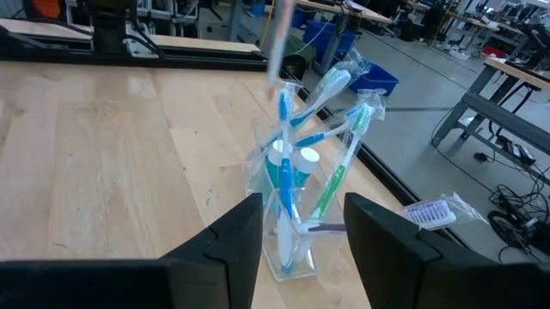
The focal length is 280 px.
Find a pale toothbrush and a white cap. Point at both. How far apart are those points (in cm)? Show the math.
Pale toothbrush: pixel (359, 125), depth ~ 27.3 cm
White cap: pixel (308, 158), depth ~ 29.9 cm
Gap in the image plane ~ 5.8 cm
Depth gap = 29.9 - 27.3 = 2.6 cm
Distance = sqrt(gap in the image plane**2 + depth gap**2) = sqrt(5.8**2 + 2.6**2) = 6.4 cm
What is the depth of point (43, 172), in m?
0.31
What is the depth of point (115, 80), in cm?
49.0
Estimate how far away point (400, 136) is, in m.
2.52
